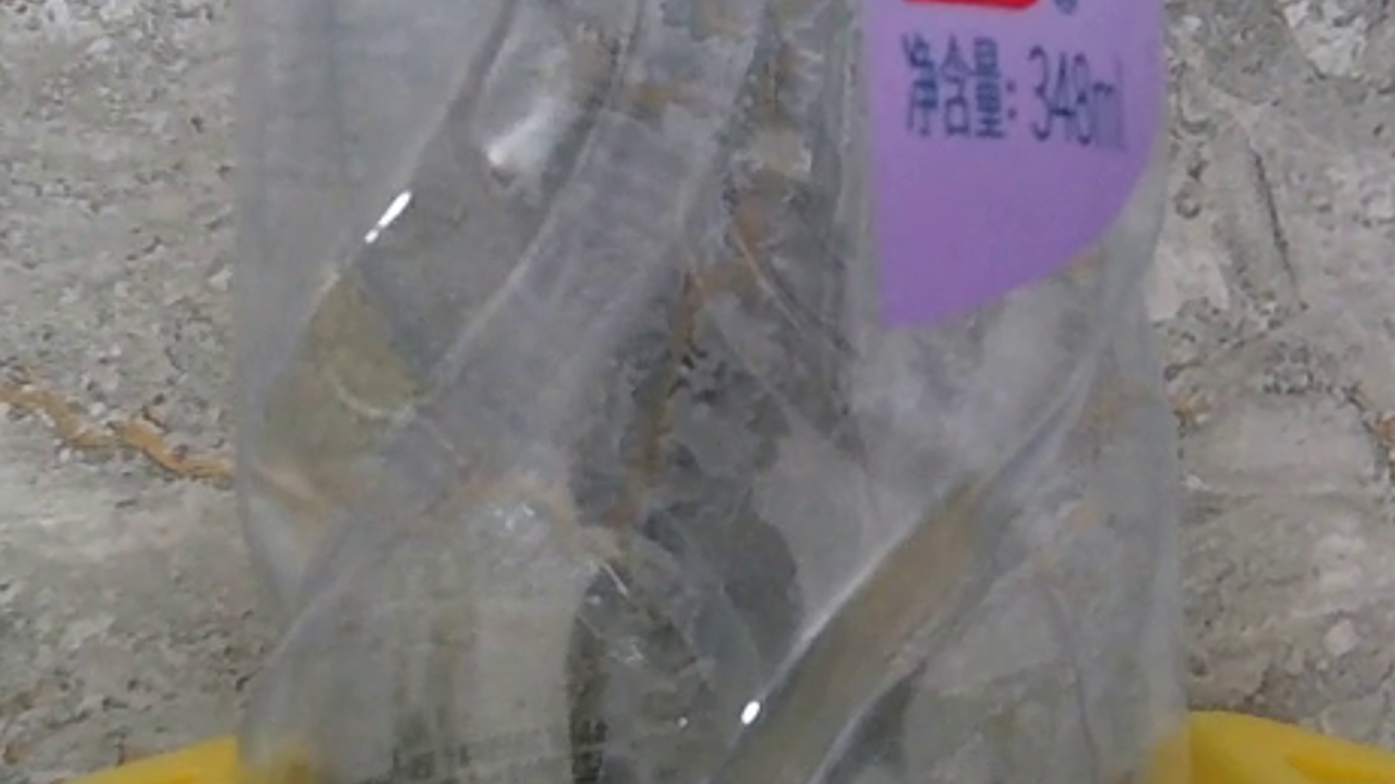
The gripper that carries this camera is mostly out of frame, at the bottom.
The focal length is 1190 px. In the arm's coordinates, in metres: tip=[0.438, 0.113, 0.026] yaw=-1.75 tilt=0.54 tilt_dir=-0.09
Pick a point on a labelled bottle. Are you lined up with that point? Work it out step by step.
Labelled bottle: at (709, 473)
Spot straight below the gripper: (737, 778)
Offset right in the image ≈ 0.000 m
Offset up in the image ≈ 0.024 m
Image right, in the arm's axes = (cos(yaw), sin(yaw)) = (cos(-1.75), sin(-1.75)) = (-0.178, -0.984)
Image up, in the arm's axes = (-sin(yaw), cos(yaw)) = (0.984, -0.178)
Move = offset right × image right + offset up × image up = 0.000 × (-0.178, -0.984) + 0.024 × (0.984, -0.178) = (0.024, -0.004) m
Target = tip + move = (0.438, 0.113) + (0.024, -0.004) = (0.462, 0.109) m
Length of the move = √(0.024² + (-0.004)²) = 0.024 m
Lined up (within 0.02 m)? 0.024 ≥ 0.02, so no
